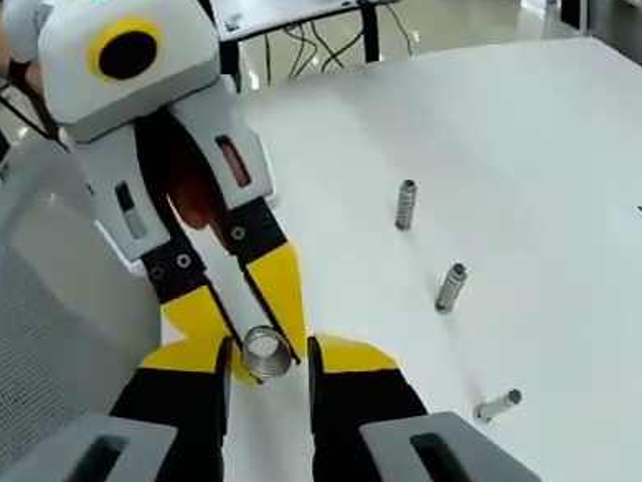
Query: Relative to the camera, is the spot at pixel x=405, y=347 farther off than the spot at pixel x=522, y=32? Reply YES or NO.
Result: NO
Query: I'd like the distance from the camera to the spot at pixel x=398, y=184. Give it in centimetres.
Result: 39.1 cm
Query: For this image, determine the depth of the spot at pixel x=162, y=203. Give it in centimetres.
Result: 14.3 cm
Query: From the camera, how far is the spot at pixel x=321, y=309, in centimetres?
Result: 30.4 cm
Query: Check: the spot at pixel x=141, y=88 nearer than 6 cm to camera? Reply YES or NO.
Result: NO
Query: How far from the camera would you say the spot at pixel x=205, y=261 is, in centimetres?
Result: 34.4 cm
Query: Between the spot at pixel x=141, y=88 and the spot at pixel x=398, y=184, how far is it, in centimetres?
Result: 32.0 cm
Query: how far is the spot at pixel x=522, y=32 from the spot at pixel x=321, y=309 in real life
Give it in centimetres.
Result: 360.8 cm
